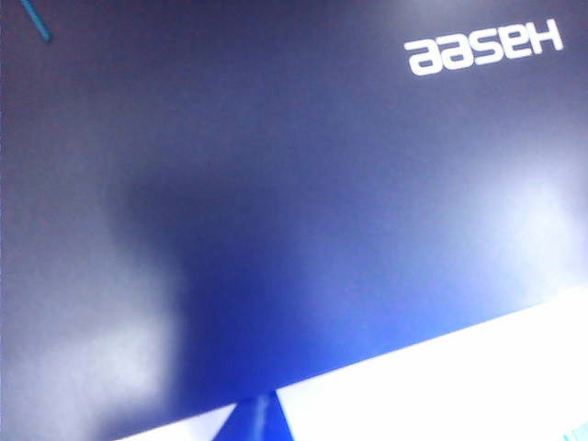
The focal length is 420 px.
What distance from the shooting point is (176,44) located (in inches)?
3.79

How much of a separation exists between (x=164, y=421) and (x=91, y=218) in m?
0.045

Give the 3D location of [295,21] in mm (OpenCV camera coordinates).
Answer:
(-2, -48, 101)

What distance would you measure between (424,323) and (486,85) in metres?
0.062

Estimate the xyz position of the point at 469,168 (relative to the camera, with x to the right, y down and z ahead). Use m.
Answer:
(0.041, -0.013, 0.103)

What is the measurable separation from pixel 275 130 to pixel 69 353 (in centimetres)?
6.4

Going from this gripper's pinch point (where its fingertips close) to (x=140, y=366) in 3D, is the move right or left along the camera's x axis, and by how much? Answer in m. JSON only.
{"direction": "left", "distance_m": 0.024}

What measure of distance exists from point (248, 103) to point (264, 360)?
0.190ft

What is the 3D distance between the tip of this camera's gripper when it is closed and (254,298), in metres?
0.022

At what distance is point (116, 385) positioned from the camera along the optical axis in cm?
8.6

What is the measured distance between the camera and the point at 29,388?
0.274 feet

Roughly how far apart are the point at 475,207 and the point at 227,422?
0.074 meters

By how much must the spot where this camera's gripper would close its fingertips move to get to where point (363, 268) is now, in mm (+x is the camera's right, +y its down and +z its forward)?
(23, -27, 1)

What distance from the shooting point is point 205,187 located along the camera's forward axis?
0.093 meters

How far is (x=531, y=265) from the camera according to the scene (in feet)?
0.336

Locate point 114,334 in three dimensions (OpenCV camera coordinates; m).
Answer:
(-0.039, 0.023, 0.087)

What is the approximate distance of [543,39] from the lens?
0.111m

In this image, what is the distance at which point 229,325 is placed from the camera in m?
0.090

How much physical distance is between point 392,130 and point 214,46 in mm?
46

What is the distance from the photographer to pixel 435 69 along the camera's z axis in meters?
0.105

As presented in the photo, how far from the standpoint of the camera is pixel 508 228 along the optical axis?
0.336ft

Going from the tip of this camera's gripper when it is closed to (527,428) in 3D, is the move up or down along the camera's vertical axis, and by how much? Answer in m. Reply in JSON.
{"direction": "down", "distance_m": 0.051}
